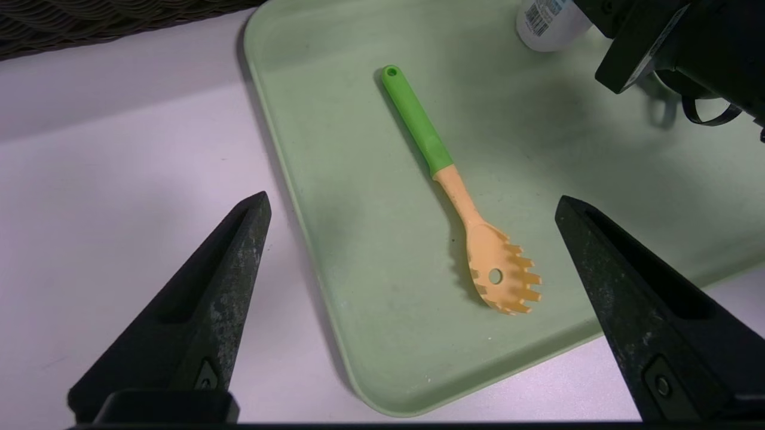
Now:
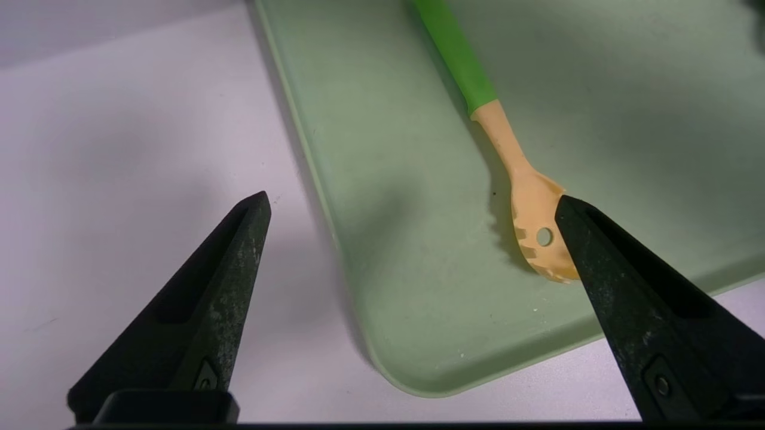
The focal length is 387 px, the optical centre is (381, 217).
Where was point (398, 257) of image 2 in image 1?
[374, 295]
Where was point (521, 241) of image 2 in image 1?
[475, 280]
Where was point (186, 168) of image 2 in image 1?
[191, 220]
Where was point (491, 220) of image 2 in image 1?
[451, 262]
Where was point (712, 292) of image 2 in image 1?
hidden
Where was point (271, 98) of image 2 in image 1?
[266, 161]
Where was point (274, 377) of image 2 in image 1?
[265, 404]
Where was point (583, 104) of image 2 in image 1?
[523, 166]
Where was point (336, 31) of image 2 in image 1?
[321, 107]
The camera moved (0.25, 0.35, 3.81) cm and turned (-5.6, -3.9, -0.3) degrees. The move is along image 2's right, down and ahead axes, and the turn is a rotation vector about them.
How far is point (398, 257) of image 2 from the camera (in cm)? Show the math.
Same point in image 1: (374, 295)
Lens distortion: small
With the camera's turn undone = (374, 295) rotated by (5.6, 3.9, 0.3) degrees = (400, 256)
Disparity in x = 400 - 398 = 2 px, too small to triangulate
Estimated depth ≈ 19.8 cm
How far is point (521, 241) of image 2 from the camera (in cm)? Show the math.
Same point in image 1: (475, 280)
Lens distortion: small
With the camera's turn undone = (475, 280) rotated by (5.6, 3.9, 0.3) degrees = (502, 243)
Disparity in x = 502 - 521 = -19 px
Pixels from centre = 502 - 381 = 121 px
Depth = (focal length * move right - pixels from centre * move ahead) / disparity = (387 * 0.25 - 121 * 3.81) / (-19) = (96.75 - 461.01) / (-19) = -364.26 / (-19) = 19.2 cm
